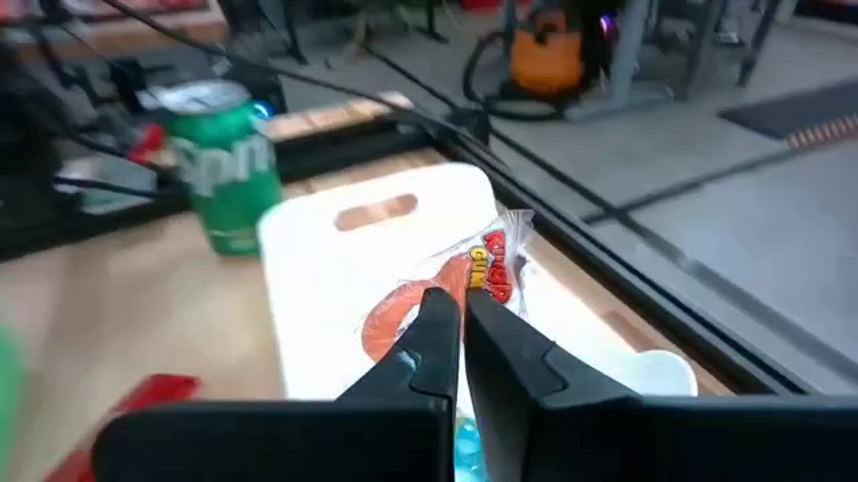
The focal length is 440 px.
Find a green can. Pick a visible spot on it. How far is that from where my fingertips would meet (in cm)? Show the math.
Where the fingertips would meet: at (468, 311), depth ≈ 10.9 cm
Green can: at (221, 145), depth ≈ 28.1 cm
Forward = object depth - fingertip depth = 28.1 - 10.9 = 17.2 cm
Right of the fingertips ≈ -14.2 cm
Down from the fingertips ≈ -7.8 cm
Total distance = √(forward² + right² + down²) = √(17.2² + (-14.2)² + (-7.8)²) = 23.6 cm
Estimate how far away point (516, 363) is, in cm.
6.8
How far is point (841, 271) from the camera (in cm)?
147.0
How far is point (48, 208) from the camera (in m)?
0.35
